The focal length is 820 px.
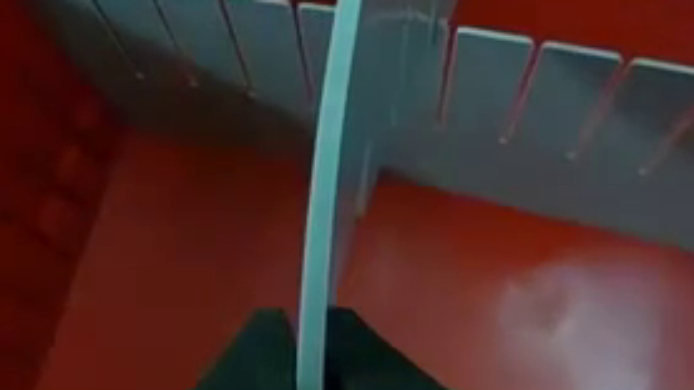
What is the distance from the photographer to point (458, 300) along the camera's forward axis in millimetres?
477

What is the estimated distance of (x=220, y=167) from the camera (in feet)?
1.667

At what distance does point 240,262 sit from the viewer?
19.22 inches

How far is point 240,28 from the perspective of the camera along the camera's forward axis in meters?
0.359

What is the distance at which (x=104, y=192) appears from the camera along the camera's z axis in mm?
501

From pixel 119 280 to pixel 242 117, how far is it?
0.130 m

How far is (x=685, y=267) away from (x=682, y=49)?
0.444 feet

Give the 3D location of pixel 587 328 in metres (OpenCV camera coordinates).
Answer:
(0.129, 0.073, 0.469)

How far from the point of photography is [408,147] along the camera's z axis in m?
0.449

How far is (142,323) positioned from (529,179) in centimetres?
23.6

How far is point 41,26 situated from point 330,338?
341 millimetres

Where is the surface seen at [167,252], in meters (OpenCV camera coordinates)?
(-0.112, 0.036, 0.492)

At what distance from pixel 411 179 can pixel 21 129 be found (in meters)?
0.226

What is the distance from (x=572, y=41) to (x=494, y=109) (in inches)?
6.74

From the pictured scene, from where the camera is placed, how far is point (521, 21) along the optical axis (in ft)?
1.751

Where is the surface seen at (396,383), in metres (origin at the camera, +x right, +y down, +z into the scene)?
(0.005, 0.019, 0.083)

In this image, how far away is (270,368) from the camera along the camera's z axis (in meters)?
0.085

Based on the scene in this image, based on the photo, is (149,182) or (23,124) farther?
(149,182)

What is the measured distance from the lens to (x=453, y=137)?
1.380 ft

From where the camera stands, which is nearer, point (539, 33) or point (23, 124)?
point (23, 124)
